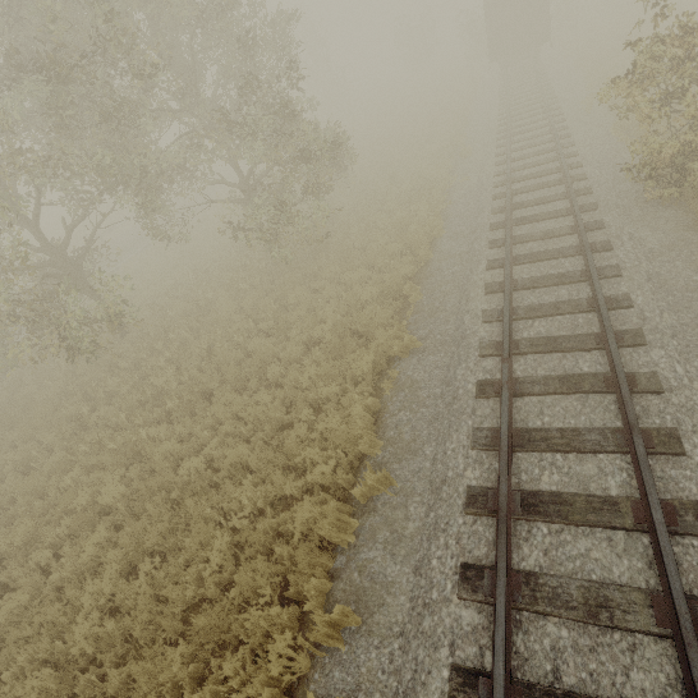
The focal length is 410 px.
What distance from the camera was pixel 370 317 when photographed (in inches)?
391

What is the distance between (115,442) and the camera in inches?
375

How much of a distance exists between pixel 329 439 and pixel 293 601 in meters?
2.78

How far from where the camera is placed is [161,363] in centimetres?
1207

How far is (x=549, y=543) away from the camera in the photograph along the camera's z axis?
15.3 ft

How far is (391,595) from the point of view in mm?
4905

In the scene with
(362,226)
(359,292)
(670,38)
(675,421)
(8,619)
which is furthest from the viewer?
(362,226)

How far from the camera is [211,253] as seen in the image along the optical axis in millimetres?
20349

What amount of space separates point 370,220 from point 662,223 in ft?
31.0

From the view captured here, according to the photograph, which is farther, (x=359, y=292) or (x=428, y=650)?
(x=359, y=292)

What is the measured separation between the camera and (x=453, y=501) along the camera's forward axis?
17.9 feet

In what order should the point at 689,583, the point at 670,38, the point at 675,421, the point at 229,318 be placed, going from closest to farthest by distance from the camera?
the point at 689,583 < the point at 675,421 < the point at 670,38 < the point at 229,318

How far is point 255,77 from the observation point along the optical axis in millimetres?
11285

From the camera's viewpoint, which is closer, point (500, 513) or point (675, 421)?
point (500, 513)

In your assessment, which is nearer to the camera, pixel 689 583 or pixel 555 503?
pixel 689 583

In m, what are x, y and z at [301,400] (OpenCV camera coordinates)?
(-1.03, 1.12, 8.59)

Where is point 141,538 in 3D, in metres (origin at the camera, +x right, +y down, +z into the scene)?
(-3.71, 3.40, 7.05)

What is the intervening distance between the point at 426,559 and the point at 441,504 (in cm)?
76

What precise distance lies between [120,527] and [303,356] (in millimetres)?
5565

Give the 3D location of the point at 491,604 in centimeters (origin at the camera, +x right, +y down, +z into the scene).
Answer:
(153, 277, 434)

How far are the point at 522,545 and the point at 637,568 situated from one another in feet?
3.61

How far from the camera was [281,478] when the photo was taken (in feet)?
23.3

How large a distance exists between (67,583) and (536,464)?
315 inches
